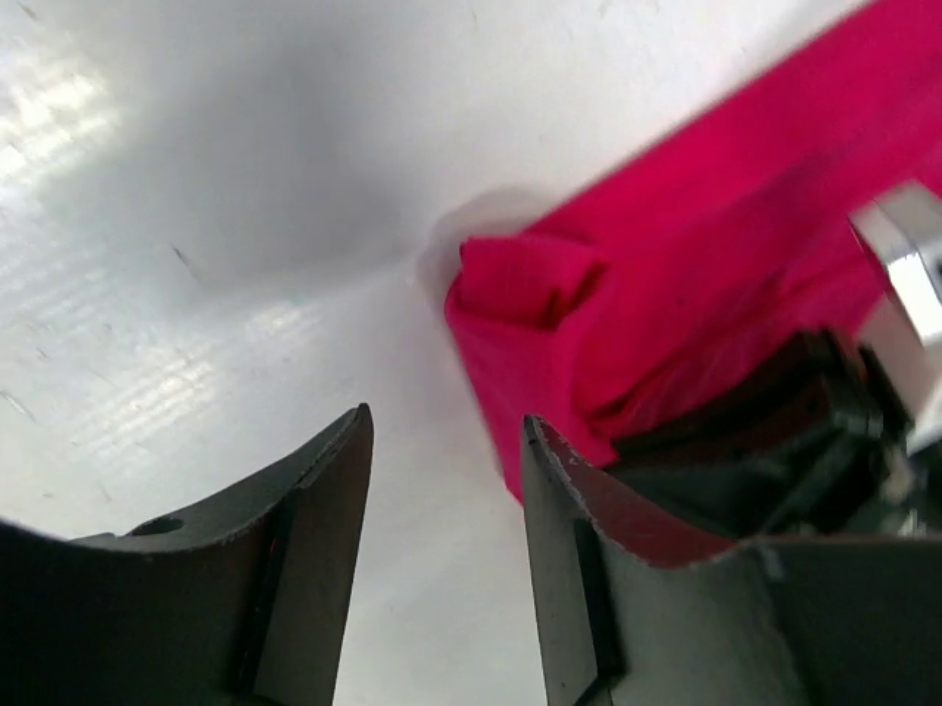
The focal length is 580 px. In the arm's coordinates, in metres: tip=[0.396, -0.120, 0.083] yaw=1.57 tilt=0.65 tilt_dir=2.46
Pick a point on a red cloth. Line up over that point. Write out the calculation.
Red cloth: at (636, 302)
Spot straight below the gripper: (370, 337)
Gap right in the picture ≈ 0.118 m
Gap up in the picture ≈ -0.001 m
Picture right, in the arm's axes = (cos(yaw), sin(yaw)) = (cos(1.57), sin(1.57)) = (0.001, 1.000)
Picture up, in the arm's axes = (-sin(yaw), cos(yaw)) = (-1.000, 0.001)
Move = gap right × picture right + gap up × picture up = 0.118 × (0.001, 1.000) + (-0.001) × (-1.000, 0.001) = (0.001, 0.118) m
Goal = tip + move = (0.396, -0.120) + (0.001, 0.118) = (0.397, -0.002) m
Distance to move = √(0.001² + 0.118²) = 0.118 m
Lined up already (within 0.02 m)? 0.118 ≥ 0.02, so no
